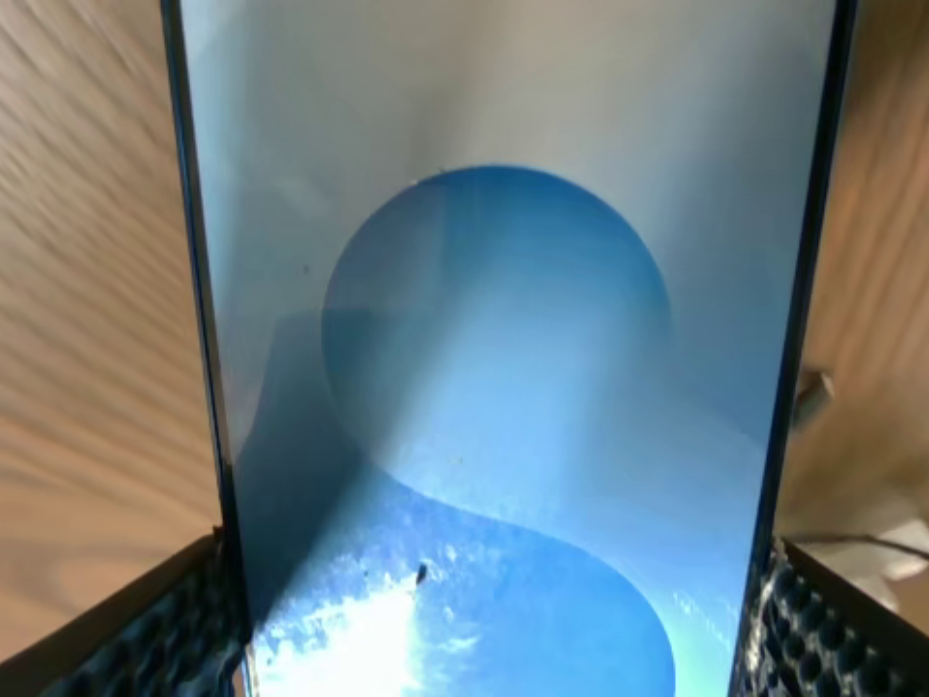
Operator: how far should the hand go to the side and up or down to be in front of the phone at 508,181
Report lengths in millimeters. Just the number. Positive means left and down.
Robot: -2, -58
